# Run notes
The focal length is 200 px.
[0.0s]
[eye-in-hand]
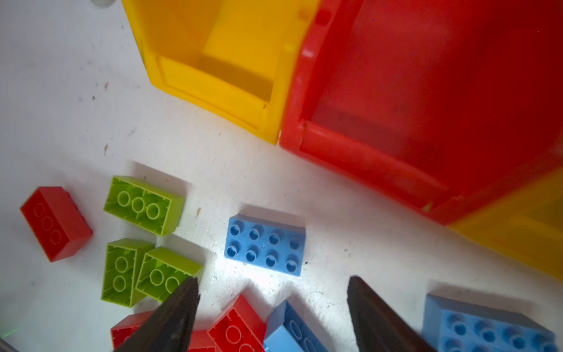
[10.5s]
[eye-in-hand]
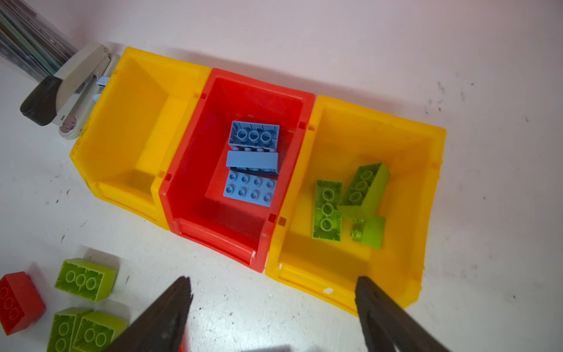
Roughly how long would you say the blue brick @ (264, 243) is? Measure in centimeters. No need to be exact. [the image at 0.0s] approximately 6 cm
